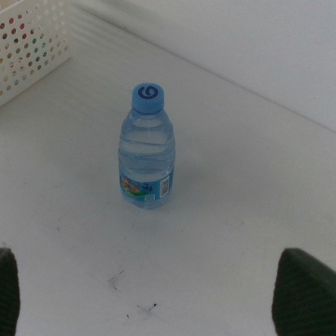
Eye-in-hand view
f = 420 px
(1) width of the bottle near (147, 150)?
Solution: Approx. 0.060m
(2) Checking: how far is the bottle near (147, 150) from my camera right now?
Solution: Approx. 0.440m
